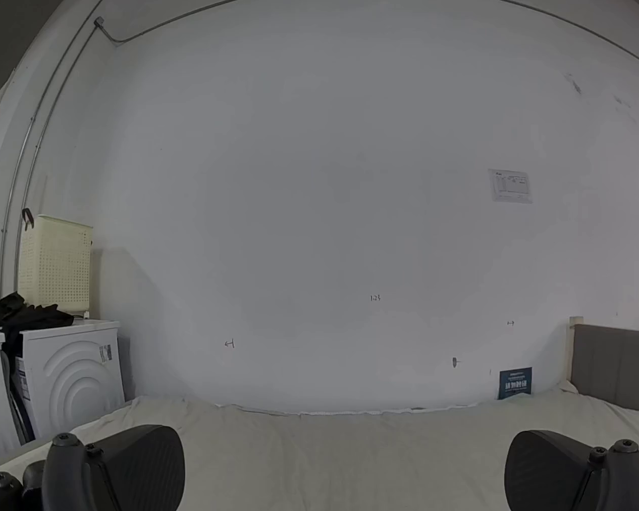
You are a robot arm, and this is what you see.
Prompt: Can you tell if point 549,421 is closer to the camera than point 542,191? Yes or no?
Response: yes

Prompt: Length of the straight line joining point 542,191 and point 549,421? Measure in meters.
Response: 1.05 metres

Prompt: distance from camera to point 407,83? Measure in meters.
Response: 1.27 metres

Prompt: Check whether the distance from the camera to point 394,259 exceeds 2 metres. Yes or no?
Response: no

Prompt: Find the distance between point 211,359 and the camera. Measure in meters.
Response: 1.21 metres

Prompt: What is the depth value of point 382,164? Measure in meters.
Response: 1.22 metres

Prompt: Estimate the distance that separates point 382,164 and point 407,83. Measure in meters.
Response: 0.51 metres

